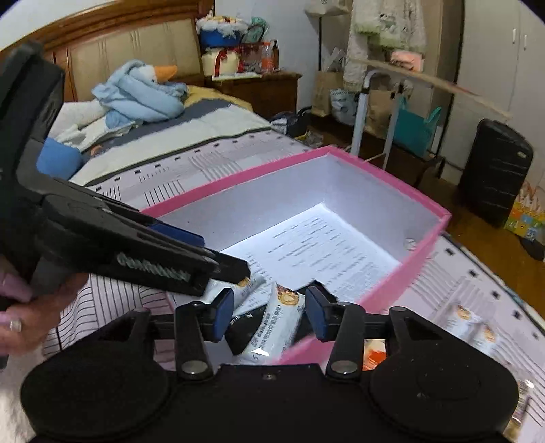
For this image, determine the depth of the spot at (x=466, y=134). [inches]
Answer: 41.0 in
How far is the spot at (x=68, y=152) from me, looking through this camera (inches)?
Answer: 20.7 in
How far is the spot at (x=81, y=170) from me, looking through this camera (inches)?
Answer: 21.9 in
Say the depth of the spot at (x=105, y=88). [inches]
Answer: 25.8 in
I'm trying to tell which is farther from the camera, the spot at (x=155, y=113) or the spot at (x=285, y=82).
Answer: The spot at (x=285, y=82)
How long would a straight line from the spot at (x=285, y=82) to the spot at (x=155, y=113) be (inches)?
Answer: 26.8 in
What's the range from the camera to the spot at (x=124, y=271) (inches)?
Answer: 3.4 in
